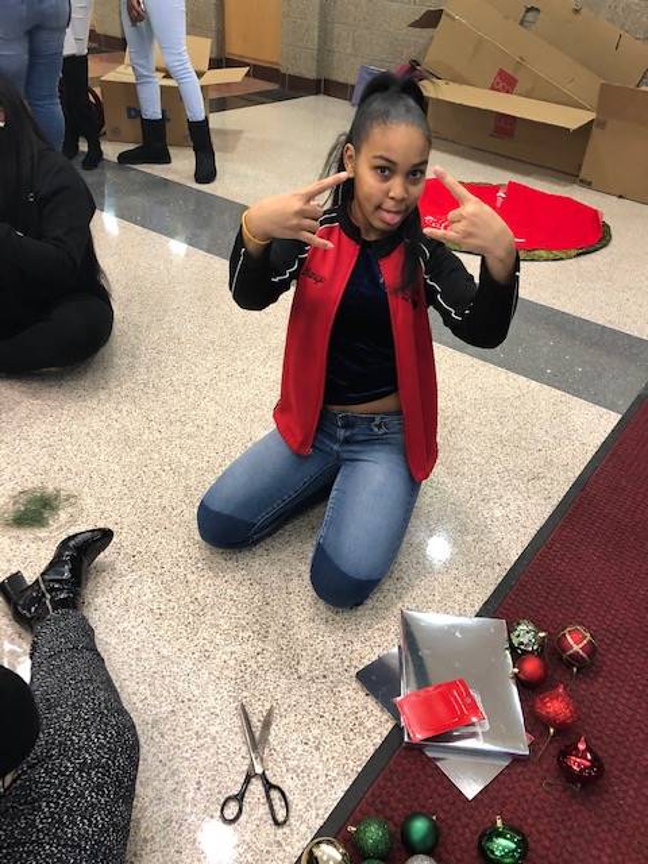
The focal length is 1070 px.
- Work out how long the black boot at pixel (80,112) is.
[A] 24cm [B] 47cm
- B
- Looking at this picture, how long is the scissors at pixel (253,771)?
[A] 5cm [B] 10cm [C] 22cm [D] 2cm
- C
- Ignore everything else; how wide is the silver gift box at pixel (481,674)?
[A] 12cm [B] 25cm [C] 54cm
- B
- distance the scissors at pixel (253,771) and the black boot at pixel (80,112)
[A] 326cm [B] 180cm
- A
